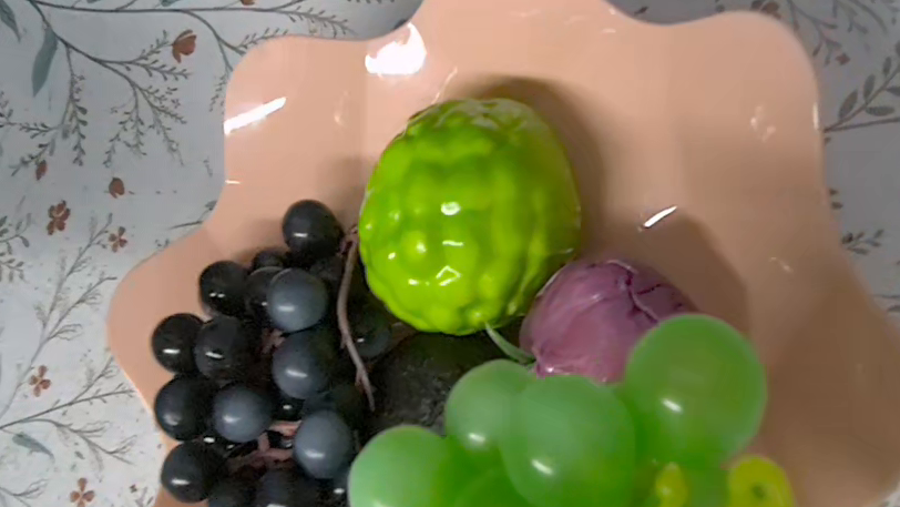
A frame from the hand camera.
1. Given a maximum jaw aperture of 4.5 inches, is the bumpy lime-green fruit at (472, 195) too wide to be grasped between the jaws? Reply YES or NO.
NO
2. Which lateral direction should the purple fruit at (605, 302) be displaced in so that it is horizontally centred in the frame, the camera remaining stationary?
left
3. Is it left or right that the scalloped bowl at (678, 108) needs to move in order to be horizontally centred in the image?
left
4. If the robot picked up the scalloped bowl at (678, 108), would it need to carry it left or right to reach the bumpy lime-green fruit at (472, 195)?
left
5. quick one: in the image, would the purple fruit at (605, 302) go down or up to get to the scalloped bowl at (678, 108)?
up
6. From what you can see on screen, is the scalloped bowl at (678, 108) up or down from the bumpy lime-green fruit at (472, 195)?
up
